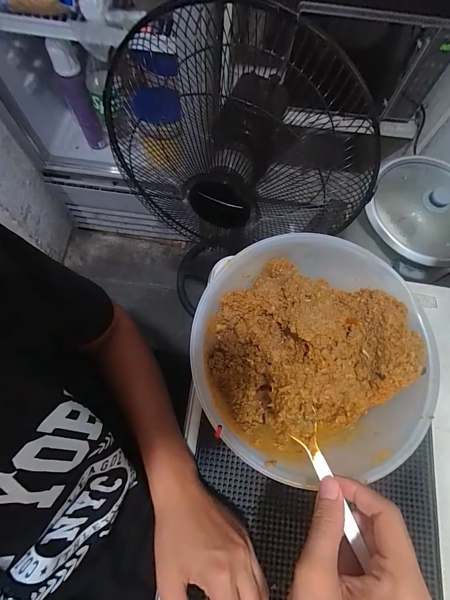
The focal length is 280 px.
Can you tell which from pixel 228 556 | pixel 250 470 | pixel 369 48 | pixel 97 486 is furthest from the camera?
pixel 369 48

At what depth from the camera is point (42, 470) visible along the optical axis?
0.218 metres

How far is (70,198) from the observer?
1.029m

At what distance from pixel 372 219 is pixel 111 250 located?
1023 mm

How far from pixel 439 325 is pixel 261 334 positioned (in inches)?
11.16

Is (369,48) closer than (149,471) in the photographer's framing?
No

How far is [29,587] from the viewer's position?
264mm

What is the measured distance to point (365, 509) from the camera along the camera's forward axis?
0.645 feet

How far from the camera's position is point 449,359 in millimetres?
398

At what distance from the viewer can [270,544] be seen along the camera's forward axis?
32.3cm

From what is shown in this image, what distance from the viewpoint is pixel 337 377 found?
0.979 feet

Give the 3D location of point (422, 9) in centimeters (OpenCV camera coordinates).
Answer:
(46.4, -68.0, 66.5)

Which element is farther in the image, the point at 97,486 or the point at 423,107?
the point at 423,107

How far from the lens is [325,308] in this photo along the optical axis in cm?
30.4

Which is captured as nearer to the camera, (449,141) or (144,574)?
(144,574)

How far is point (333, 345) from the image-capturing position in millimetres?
303

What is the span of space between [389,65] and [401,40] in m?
0.136

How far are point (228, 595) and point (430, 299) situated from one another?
433mm

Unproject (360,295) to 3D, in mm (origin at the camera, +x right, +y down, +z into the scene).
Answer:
(155, -5, 325)

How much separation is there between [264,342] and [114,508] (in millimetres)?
268

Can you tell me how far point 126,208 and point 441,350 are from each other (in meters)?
1.016

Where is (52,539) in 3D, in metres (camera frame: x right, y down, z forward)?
(-0.169, 0.234, 0.277)

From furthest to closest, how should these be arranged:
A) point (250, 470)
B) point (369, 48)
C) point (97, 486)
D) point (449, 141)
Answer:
point (369, 48)
point (449, 141)
point (250, 470)
point (97, 486)
